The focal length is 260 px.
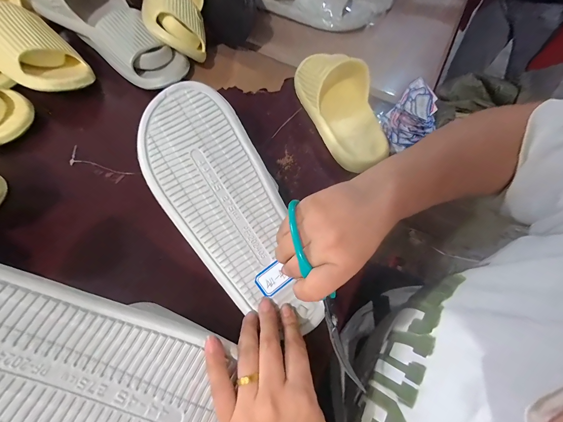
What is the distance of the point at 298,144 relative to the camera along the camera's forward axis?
394mm

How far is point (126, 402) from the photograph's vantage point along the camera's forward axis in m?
0.187

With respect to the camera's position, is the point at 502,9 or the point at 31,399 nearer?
the point at 31,399

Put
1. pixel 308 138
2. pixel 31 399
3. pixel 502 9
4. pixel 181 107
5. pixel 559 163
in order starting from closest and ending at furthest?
1. pixel 31 399
2. pixel 559 163
3. pixel 181 107
4. pixel 308 138
5. pixel 502 9

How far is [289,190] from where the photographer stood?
35.7 centimetres

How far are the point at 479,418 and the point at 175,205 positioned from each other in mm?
290

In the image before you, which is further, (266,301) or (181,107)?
(181,107)

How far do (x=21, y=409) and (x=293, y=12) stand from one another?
0.682 metres

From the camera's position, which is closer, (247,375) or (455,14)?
(247,375)

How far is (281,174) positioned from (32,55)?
386 millimetres

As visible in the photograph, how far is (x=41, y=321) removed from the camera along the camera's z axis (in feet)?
0.592

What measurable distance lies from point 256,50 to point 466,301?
53.3 cm

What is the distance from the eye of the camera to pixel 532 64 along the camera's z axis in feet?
3.223

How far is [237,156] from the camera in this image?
0.947 ft

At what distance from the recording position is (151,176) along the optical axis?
0.900 ft

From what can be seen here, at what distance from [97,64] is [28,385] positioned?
47.6 centimetres

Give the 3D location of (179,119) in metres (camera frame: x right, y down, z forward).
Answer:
(-0.109, -0.098, 0.284)

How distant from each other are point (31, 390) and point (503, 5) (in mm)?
1450

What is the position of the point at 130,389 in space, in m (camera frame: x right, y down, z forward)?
(-0.108, 0.128, 0.190)

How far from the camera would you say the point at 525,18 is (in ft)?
3.010

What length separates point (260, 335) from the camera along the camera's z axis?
21.9 centimetres

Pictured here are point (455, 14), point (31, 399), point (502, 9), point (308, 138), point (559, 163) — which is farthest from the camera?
point (502, 9)

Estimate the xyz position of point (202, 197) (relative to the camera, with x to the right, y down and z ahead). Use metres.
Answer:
(-0.083, -0.014, 0.278)
